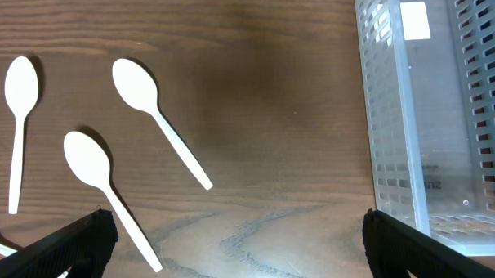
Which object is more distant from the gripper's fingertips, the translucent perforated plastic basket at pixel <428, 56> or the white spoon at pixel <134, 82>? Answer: the translucent perforated plastic basket
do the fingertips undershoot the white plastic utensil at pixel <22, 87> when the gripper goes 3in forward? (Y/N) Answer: Y
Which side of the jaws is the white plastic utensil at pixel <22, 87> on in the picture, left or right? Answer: left
